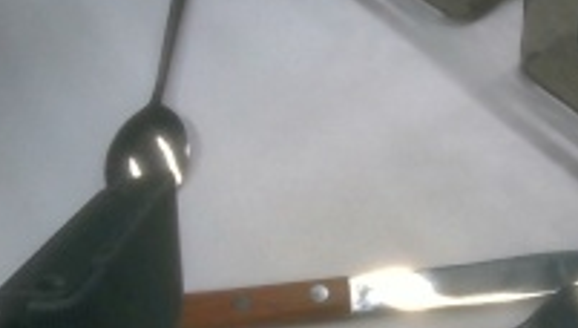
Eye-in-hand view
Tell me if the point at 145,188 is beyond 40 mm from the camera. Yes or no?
Yes.
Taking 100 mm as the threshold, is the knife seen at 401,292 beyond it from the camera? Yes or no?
Yes.
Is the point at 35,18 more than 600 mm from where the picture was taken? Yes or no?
No.
